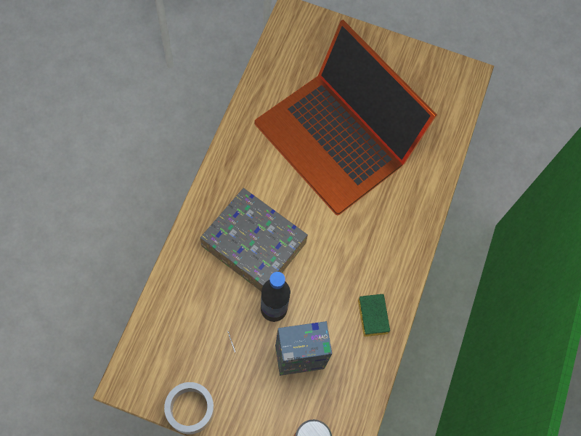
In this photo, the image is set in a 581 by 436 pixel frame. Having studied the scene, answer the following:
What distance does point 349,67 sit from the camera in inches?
70.51

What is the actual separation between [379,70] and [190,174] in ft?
4.041

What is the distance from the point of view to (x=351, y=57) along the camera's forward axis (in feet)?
5.804

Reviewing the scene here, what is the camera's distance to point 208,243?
1.670m

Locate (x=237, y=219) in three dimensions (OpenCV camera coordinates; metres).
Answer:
(-0.119, 0.004, 1.694)

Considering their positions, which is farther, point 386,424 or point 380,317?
point 386,424

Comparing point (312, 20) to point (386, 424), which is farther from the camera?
point (386, 424)

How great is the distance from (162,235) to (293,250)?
1127 mm

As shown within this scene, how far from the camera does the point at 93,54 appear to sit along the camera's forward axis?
295.8cm

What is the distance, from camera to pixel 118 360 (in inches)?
64.04

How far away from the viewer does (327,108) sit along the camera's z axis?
73.35 inches

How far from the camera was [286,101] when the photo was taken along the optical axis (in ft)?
6.122

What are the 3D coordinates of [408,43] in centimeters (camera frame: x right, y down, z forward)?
(30.8, -45.6, 196.1)

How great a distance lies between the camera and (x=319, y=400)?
161.7 centimetres

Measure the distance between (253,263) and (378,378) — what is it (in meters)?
0.370

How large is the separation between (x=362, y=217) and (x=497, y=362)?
610 millimetres

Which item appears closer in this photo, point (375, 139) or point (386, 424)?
point (375, 139)
